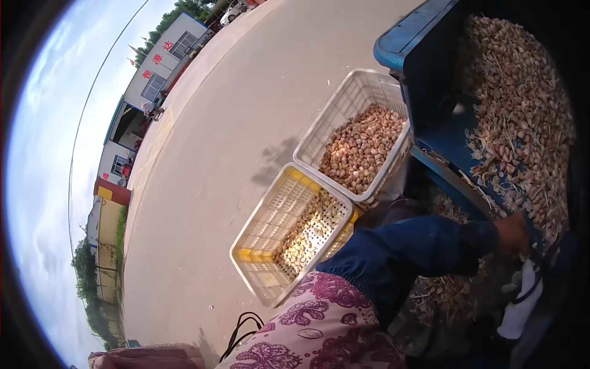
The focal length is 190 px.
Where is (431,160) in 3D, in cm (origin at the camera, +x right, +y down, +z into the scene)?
(36.0, -7.5, 40.1)

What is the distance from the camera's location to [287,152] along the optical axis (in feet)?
4.289

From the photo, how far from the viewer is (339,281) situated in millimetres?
172

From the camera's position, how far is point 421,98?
375 millimetres

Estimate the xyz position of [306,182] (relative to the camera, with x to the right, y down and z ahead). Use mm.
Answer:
(59, -28, 951)

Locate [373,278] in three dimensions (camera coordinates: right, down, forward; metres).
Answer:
(0.082, 0.095, 0.170)

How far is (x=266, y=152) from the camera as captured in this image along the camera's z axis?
1.429m

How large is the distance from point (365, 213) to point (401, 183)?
15.7 cm

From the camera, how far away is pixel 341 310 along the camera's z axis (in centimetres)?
13.8

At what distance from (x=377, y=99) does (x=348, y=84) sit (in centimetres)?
21.5

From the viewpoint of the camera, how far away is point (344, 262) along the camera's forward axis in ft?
0.651

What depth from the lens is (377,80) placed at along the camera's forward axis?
28.03 inches

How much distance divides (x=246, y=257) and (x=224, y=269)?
60.9 centimetres

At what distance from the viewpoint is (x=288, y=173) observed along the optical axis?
813 mm

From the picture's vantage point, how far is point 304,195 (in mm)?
974
